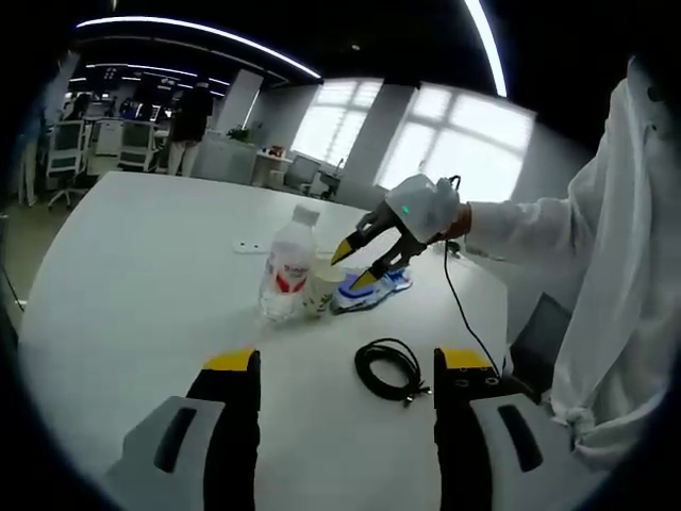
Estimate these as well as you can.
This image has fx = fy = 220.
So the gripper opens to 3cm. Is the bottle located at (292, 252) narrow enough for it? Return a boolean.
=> false
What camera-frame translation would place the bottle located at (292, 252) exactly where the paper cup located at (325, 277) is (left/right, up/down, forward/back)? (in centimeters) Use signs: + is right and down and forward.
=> (+3.2, +3.9, +9.1)
